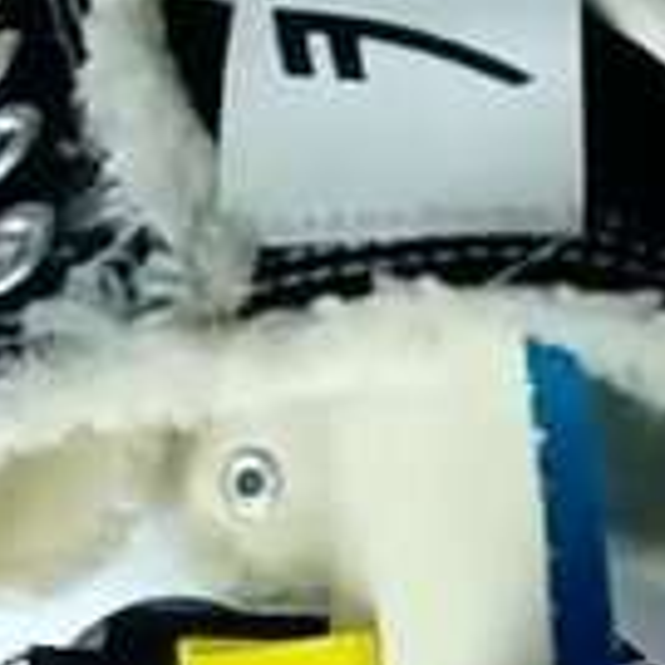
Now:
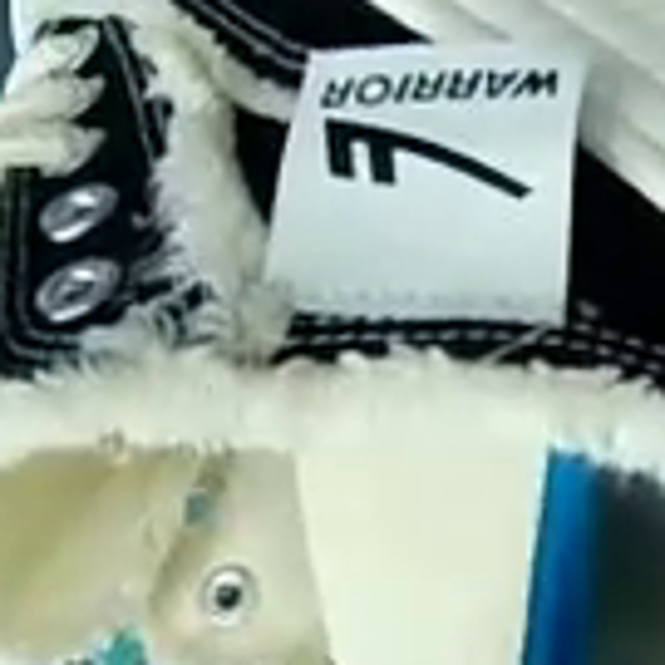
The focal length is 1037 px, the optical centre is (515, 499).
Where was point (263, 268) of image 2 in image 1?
[216, 197]
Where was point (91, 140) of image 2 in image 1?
[4, 47]
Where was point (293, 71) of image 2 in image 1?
out of view
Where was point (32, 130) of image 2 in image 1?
out of view
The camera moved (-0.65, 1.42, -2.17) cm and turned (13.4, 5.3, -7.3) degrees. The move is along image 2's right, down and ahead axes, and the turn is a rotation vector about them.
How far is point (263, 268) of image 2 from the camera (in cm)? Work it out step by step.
In image 1: (216, 197)
Lens distortion: too large to triangulate
Depth ≈ 11.5 cm
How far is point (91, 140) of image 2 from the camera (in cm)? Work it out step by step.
In image 1: (4, 47)
Lens distortion: too large to triangulate
Depth ≈ 13.9 cm
